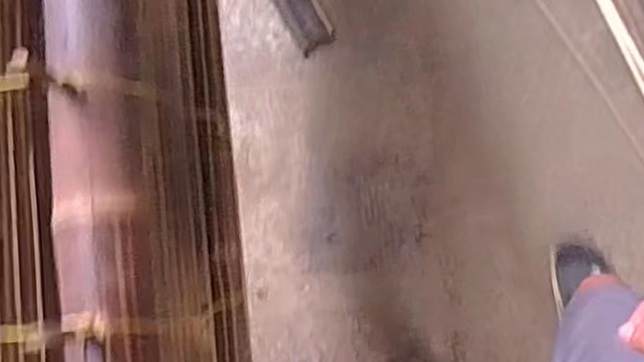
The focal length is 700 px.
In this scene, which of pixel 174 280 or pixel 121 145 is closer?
pixel 121 145

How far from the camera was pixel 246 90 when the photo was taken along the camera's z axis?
1531mm

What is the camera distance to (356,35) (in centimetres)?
148.7

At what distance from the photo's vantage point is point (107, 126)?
558 mm

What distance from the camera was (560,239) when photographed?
138.8 centimetres

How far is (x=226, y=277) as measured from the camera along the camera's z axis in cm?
93.3

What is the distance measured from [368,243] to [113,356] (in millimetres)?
965

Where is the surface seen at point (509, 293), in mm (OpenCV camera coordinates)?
(376, 226, 1402)

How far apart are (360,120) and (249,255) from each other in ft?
1.22

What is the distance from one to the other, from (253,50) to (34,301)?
102.9 centimetres

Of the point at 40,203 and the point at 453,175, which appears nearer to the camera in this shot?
the point at 40,203

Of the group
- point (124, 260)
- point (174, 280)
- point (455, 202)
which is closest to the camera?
point (124, 260)

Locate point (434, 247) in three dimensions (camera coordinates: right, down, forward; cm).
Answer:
(23.4, 13.8, 144.6)

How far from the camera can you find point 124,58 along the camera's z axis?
58.2 centimetres

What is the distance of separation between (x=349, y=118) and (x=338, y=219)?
0.21 m

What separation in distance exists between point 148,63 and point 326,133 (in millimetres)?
589

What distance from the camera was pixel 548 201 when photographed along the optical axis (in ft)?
4.60

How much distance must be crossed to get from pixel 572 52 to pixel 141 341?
114.2cm

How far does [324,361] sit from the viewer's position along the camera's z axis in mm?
1466

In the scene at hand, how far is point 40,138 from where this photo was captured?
1.986 ft

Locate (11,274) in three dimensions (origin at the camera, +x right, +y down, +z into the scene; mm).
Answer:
(-244, 73, 556)

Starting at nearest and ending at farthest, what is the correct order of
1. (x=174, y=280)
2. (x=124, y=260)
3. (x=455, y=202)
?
1. (x=124, y=260)
2. (x=174, y=280)
3. (x=455, y=202)

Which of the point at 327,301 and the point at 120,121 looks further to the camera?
the point at 327,301
